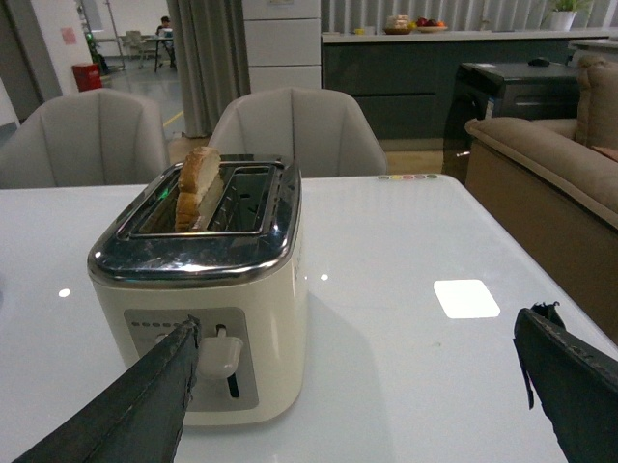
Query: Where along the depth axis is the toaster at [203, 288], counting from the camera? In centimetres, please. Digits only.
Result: 24.8
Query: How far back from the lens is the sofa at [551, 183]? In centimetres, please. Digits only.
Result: 119.6
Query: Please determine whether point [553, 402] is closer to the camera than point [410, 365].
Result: yes
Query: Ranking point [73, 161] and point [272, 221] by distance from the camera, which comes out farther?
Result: point [73, 161]
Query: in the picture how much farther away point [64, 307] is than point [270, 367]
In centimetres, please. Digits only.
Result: 21.7
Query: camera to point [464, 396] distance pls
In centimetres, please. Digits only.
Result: 38.4
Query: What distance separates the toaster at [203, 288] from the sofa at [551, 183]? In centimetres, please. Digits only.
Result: 127.4
